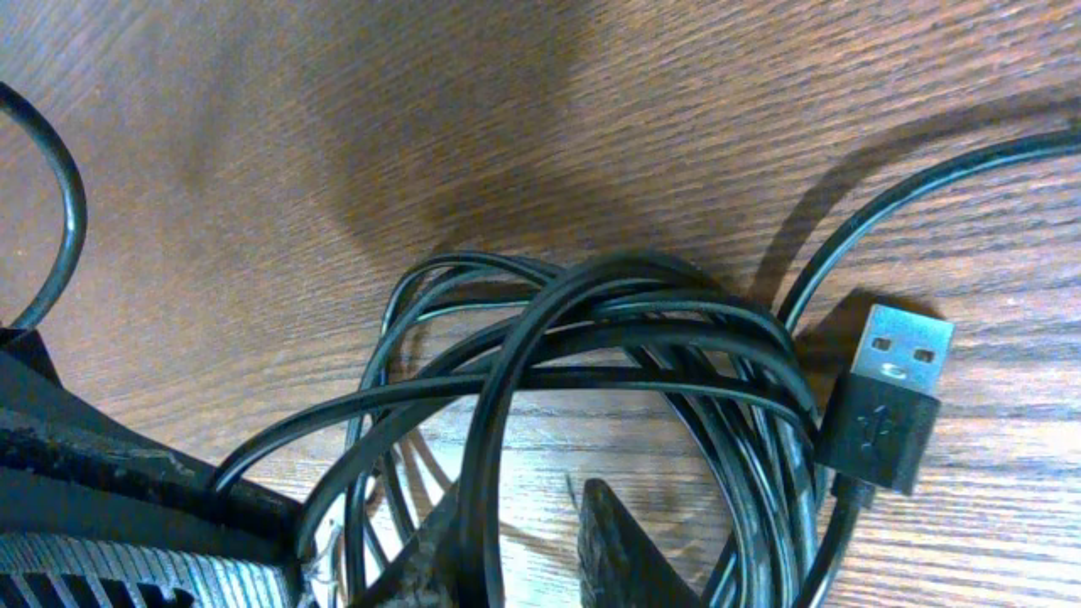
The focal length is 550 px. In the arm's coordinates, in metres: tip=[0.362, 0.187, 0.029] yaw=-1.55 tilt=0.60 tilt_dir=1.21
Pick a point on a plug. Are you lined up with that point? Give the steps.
Plug: pixel (884, 404)
Where the gripper would land, going straight down: (624, 423)
Offset right in the picture ≈ 0.049 m
Offset up in the picture ≈ 0.019 m
Picture right, in the arm's axes = (cos(yaw), sin(yaw)) = (cos(-1.55), sin(-1.55)) = (0.021, -1.000)
Picture up, in the arm's axes = (-sin(yaw), cos(yaw)) = (1.000, 0.021)
Move = offset right * picture right + offset up * picture up = 0.049 * (0.021, -1.000) + 0.019 * (1.000, 0.021) = (0.020, -0.049) m
Target = tip + move = (0.362, 0.187) + (0.020, -0.049) = (0.382, 0.138) m
Length of the move = sqrt(0.020^2 + (-0.049)^2) = 0.053 m
Lined up (within 0.02 m)? 0.053 >= 0.02, so no
